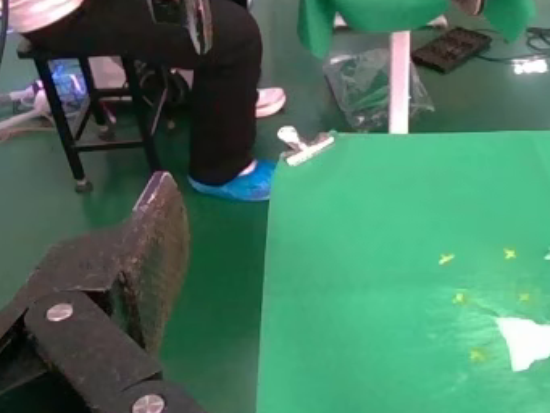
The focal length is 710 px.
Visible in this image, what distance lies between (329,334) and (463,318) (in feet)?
0.41

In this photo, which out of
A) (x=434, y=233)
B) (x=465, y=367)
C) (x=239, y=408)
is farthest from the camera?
(x=239, y=408)

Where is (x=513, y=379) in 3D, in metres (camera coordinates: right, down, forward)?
(0.205, 0.148, 0.592)

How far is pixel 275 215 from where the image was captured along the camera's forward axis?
788mm

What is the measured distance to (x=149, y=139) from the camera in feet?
6.13

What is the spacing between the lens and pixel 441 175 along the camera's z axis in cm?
82.1

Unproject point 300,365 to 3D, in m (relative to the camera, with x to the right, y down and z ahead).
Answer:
(0.025, 0.138, 0.628)

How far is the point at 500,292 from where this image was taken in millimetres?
669

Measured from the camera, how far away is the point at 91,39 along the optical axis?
1370 mm

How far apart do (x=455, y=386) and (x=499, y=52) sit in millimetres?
2163

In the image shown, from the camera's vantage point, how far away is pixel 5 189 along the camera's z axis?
2059 mm

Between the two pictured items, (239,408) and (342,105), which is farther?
(342,105)

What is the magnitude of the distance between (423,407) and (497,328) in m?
0.11

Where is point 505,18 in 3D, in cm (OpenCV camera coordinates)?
(62.6, -50.8, 181.3)

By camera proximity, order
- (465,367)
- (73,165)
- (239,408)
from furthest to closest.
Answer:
(73,165) > (239,408) > (465,367)

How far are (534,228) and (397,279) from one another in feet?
0.56

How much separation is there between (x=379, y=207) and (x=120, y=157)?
4.783 ft

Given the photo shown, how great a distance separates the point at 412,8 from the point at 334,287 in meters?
1.05

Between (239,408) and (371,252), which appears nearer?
(371,252)

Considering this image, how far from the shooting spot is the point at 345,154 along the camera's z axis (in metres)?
0.87

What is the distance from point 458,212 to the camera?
2.516 ft

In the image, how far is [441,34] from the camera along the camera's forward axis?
2713 millimetres

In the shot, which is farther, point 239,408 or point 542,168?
point 239,408
